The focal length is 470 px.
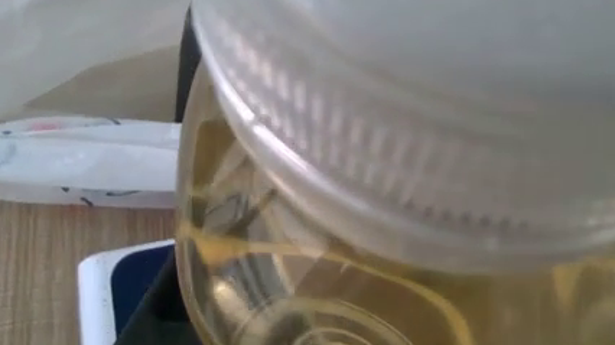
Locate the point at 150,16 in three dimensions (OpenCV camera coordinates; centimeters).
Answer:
(-7.7, -7.7, 24.0)

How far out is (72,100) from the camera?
254 millimetres

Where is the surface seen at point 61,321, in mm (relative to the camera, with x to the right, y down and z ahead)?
(-116, 70, 222)

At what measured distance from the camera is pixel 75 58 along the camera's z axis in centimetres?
23.8

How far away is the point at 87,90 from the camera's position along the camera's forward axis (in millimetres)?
254

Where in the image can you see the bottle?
(416, 300)

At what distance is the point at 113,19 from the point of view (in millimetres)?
231

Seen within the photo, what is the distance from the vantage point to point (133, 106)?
27.3cm

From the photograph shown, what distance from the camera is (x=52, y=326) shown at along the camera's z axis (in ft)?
0.720

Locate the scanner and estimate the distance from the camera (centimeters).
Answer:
[104, 295], 18.3 centimeters

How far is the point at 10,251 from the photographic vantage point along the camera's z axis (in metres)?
0.235

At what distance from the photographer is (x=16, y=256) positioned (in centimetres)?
23.4
